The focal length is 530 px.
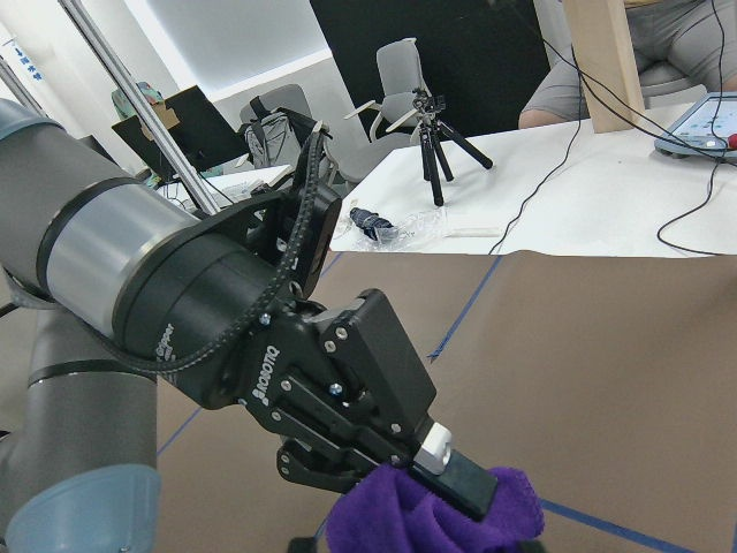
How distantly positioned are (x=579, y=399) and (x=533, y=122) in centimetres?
110.8

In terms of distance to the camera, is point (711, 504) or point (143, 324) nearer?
point (143, 324)

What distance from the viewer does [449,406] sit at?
2.322 ft

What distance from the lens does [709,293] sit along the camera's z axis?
0.663 m

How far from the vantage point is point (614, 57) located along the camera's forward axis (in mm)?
1182

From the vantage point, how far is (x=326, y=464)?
26.1cm

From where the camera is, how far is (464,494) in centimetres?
22.4

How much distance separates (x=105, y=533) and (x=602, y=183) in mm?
1127

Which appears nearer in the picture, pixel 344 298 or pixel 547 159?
pixel 344 298

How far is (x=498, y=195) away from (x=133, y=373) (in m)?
1.102

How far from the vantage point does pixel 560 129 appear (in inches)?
56.08

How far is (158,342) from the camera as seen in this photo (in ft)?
0.805

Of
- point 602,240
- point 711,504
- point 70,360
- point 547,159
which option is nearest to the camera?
point 70,360

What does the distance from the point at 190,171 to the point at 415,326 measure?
770 mm

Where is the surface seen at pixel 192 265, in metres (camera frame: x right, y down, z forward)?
(-0.082, -0.004, 0.248)

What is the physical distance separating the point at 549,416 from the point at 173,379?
1.634ft

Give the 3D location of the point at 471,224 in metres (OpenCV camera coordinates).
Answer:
(0.239, -0.119, 1.251)

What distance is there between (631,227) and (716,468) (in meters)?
0.583

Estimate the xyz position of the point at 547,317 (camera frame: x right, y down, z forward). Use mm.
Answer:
(252, 60, 755)

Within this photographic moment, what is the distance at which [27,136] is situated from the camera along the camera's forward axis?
0.287 m

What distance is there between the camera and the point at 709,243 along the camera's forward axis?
2.869ft

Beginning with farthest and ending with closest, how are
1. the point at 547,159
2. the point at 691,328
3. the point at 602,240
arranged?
the point at 547,159 > the point at 602,240 > the point at 691,328

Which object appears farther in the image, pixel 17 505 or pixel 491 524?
pixel 17 505
